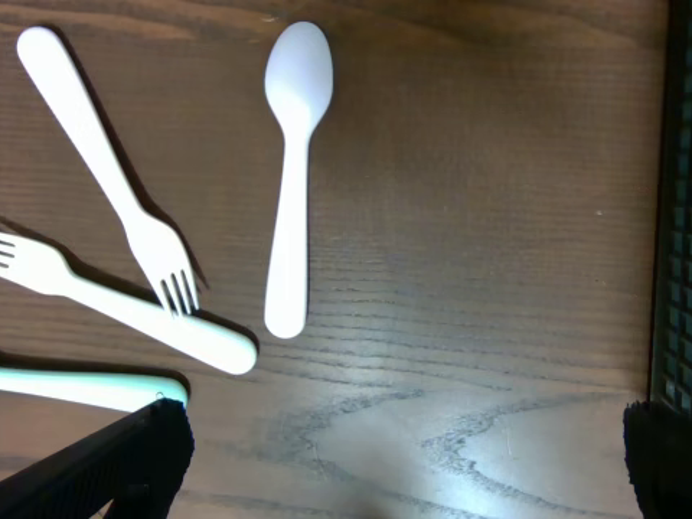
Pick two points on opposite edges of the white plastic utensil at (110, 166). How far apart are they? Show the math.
Physical size ≈ 15.9 cm
Endpoints: (29, 27), (193, 309)
Size in pixels = sqrt((193 - 29)^2 + (309 - 27)^2) = 326 px
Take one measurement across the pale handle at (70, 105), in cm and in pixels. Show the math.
Physical size ≈ 10.1 cm
Endpoints: (30, 29), (129, 215)
Size in pixels = sqrt((129 - 30)^2 + (215 - 29)^2) = 211 px
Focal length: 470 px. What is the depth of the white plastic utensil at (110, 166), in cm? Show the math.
Distance from the camera = focal length * physical size / size in pixels = 470 * 15.9 / 326 = 22.9 cm
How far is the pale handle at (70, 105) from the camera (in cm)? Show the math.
Distance from the camera = focal length * physical size / size in pixels = 470 * 10.1 / 211 = 22.5 cm
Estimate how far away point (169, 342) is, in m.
0.249
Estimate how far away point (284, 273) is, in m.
0.247
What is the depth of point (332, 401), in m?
0.259
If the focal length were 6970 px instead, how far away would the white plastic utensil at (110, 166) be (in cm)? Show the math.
Distance from the camera = focal length * physical size / size in pixels = 6970 * 15.9 / 326 = 339.9 cm
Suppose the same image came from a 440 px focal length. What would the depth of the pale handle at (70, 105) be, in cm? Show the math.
Distance from the camera = focal length * physical size / size in pixels = 440 * 10.1 / 211 = 21.1 cm
